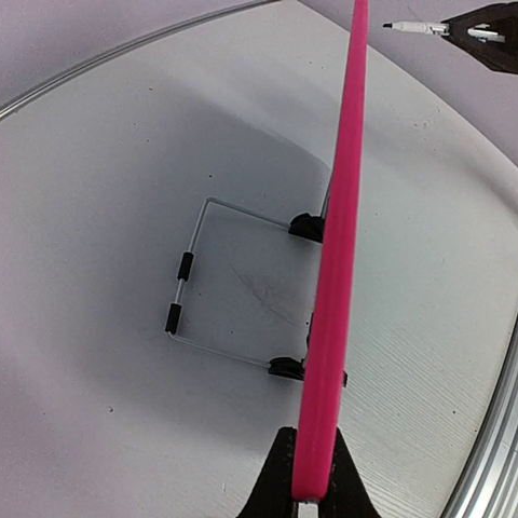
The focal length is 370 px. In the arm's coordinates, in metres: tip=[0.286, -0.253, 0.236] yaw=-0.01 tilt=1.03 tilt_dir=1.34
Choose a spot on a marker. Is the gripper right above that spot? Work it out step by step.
Marker: pixel (419, 27)
Where the gripper would land: (222, 443)
Offset right in the image ≈ 0.081 m
Offset up in the image ≈ 0.270 m
Image right, in the arm's axes = (cos(yaw), sin(yaw)) = (cos(-0.01), sin(-0.01)) = (1.000, -0.010)
Image up, in the arm's axes = (-sin(yaw), cos(yaw)) = (0.010, 1.000)
Move = offset right * image right + offset up * image up = 0.081 * (1.000, -0.010) + 0.270 * (0.010, 1.000) = (0.084, 0.269) m
Target = tip + move = (0.286, -0.253) + (0.084, 0.269) = (0.370, 0.016) m
Length of the move = sqrt(0.084^2 + 0.269^2) = 0.282 m
Lined up (within 0.02 m)? 0.282 >= 0.02, so no
